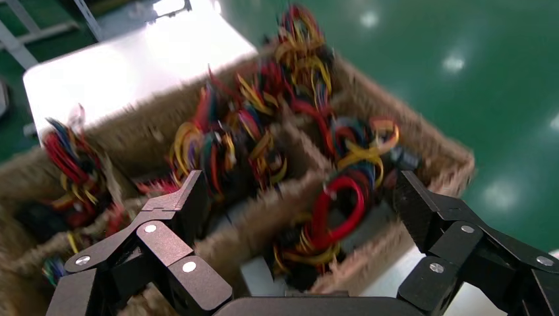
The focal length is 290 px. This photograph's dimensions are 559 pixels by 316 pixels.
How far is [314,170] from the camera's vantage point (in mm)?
294

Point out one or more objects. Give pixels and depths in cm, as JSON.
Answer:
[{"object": "power supply", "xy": [257, 275], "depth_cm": 32.7}]

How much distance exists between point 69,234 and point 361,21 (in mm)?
2127

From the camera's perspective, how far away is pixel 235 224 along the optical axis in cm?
25.9

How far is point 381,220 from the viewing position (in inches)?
13.38

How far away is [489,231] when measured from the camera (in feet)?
0.318

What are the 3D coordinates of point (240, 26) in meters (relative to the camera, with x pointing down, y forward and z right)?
(-0.945, 1.998, -0.286)

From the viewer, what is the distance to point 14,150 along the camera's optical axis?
1394mm

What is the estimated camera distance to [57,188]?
0.980 ft

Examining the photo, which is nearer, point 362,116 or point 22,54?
point 362,116

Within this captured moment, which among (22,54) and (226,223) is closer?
(226,223)

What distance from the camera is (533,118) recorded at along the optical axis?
136.4cm

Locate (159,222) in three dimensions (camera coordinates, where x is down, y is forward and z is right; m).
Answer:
(0.022, 0.102, -0.043)

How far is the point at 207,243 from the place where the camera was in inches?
9.78

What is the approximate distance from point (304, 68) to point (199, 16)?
71.6 cm

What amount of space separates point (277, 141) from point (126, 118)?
0.534 feet

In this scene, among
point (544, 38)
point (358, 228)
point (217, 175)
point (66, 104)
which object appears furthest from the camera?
point (544, 38)

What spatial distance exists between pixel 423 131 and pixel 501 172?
1239 mm
